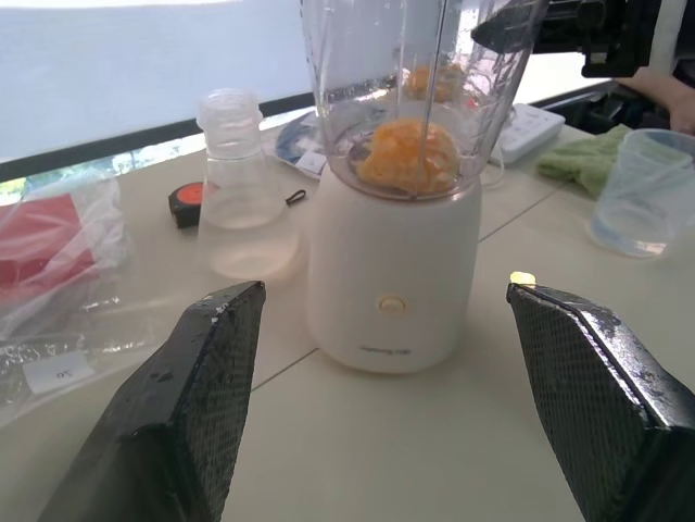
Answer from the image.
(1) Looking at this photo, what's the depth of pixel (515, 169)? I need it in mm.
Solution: 599 millimeters.
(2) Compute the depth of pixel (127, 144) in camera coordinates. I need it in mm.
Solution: Somewhere near 737 millimeters.
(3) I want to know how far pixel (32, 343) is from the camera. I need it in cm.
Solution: It's roughly 31.3 centimeters from the lens.
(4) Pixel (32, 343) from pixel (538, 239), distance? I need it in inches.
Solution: Around 19.3 inches.
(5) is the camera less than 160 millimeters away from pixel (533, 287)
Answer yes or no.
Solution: Yes
